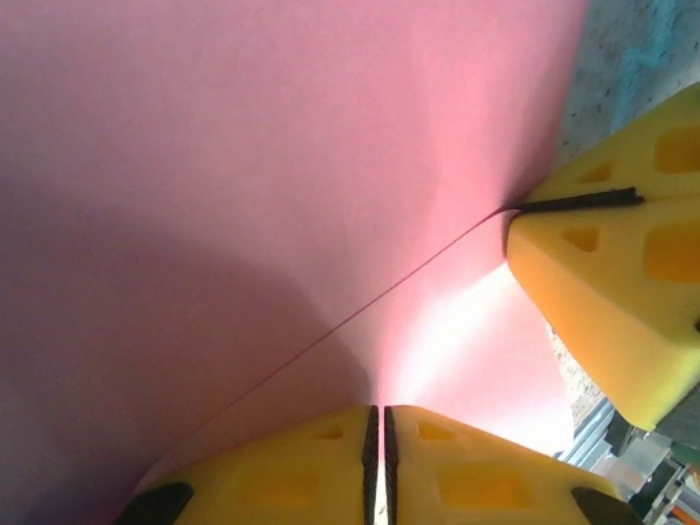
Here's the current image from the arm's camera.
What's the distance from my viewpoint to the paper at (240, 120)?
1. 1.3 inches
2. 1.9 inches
2. 1.9 inches
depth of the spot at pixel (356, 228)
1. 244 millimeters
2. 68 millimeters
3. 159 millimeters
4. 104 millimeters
2. 68 millimeters
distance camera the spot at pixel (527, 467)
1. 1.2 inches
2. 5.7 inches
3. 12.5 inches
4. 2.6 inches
4. 2.6 inches
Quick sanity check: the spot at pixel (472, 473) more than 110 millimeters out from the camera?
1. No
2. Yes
1. No
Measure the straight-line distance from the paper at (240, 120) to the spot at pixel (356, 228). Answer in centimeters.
2.3 centimeters
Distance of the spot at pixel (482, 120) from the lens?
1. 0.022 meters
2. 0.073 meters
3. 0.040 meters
2. 0.073 meters
